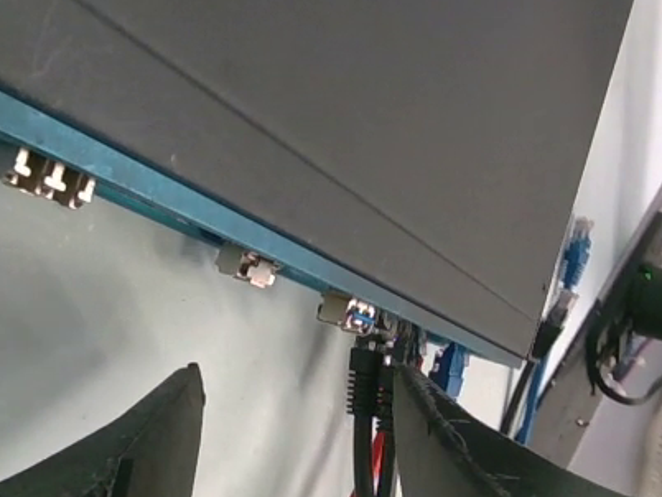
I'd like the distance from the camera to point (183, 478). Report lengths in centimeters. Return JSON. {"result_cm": 12.2}
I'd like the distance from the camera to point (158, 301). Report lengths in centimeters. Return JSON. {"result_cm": 16.3}
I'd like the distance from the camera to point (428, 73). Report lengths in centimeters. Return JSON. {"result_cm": 16.7}
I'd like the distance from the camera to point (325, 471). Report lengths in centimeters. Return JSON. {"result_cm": 24.0}
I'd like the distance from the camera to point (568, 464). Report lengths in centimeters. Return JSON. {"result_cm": 52.6}
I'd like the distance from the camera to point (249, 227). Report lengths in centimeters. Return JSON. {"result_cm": 12.4}
